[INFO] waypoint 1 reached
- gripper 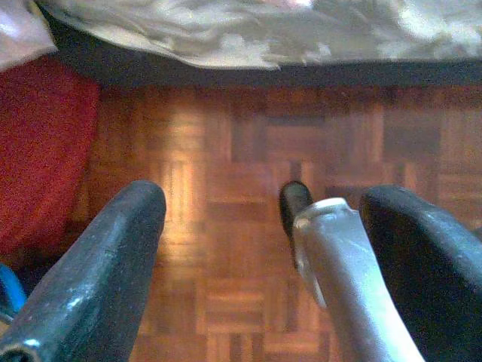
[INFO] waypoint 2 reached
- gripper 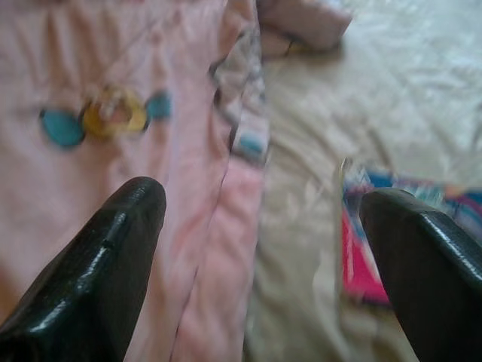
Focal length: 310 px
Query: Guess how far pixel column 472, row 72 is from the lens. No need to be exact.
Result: 57 centimetres
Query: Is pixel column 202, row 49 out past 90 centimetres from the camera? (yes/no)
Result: No
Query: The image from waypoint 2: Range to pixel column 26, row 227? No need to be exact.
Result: 23 centimetres
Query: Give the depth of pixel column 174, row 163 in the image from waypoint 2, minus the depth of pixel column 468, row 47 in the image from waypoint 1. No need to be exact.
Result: -8 centimetres
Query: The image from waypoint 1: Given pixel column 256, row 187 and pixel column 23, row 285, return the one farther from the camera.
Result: Pixel column 256, row 187
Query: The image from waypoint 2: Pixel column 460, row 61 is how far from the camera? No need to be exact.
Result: 60 centimetres
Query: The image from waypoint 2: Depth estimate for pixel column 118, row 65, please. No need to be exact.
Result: 34 centimetres
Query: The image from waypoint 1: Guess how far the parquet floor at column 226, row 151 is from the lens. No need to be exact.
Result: 64 centimetres
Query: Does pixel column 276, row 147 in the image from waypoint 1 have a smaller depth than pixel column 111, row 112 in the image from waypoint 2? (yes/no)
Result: No
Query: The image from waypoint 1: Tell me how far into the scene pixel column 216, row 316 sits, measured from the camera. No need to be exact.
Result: 66 centimetres
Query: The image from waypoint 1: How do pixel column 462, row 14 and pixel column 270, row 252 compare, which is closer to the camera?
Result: Pixel column 462, row 14
